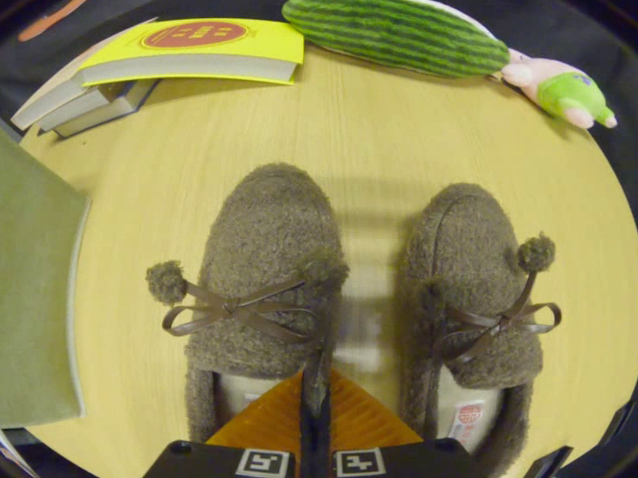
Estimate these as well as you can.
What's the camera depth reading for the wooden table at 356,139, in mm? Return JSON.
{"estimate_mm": 250}
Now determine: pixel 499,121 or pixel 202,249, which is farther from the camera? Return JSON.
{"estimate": "pixel 499,121"}
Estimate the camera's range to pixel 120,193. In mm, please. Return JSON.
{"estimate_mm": 238}
